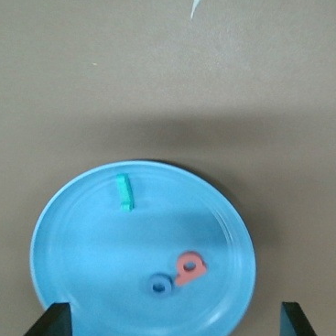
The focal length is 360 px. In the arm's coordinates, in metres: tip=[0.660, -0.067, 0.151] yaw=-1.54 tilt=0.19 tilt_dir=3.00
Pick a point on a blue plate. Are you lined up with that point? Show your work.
Blue plate: pixel (87, 255)
Where the gripper would land: (192, 200)
Gap right in the picture ~ -0.100 m
Gap up in the picture ~ -0.053 m
Picture right, in the arm's axes = (cos(yaw), sin(yaw)) = (cos(-1.54), sin(-1.54)) = (0.031, -1.000)
Picture up, in the arm's axes = (-sin(yaw), cos(yaw)) = (1.000, 0.031)
Move = gap right * picture right + gap up * picture up = -0.100 * (0.031, -1.000) + (-0.053) * (1.000, 0.031) = (-0.056, 0.098) m
New position = tip + move = (0.660, -0.067) + (-0.056, 0.098) = (0.604, 0.031) m
Distance to move = sqrt((-0.056)**2 + 0.098**2) = 0.113 m
Lined up (within 0.02 m)? 0.113 >= 0.02, so no
